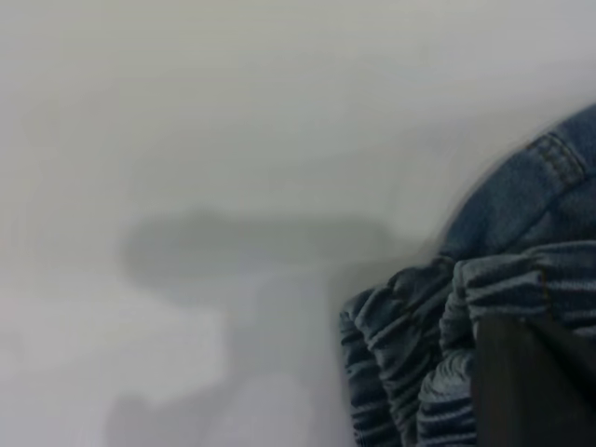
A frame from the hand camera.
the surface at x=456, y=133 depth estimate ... 0.219 m
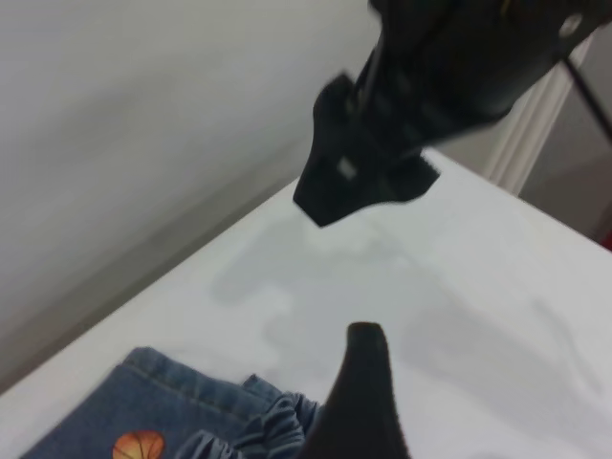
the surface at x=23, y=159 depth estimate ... 0.359 m
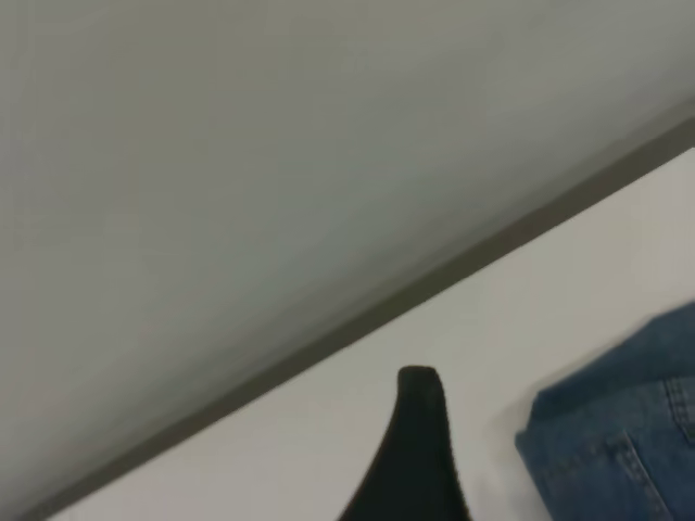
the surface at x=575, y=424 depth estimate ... 0.511 m
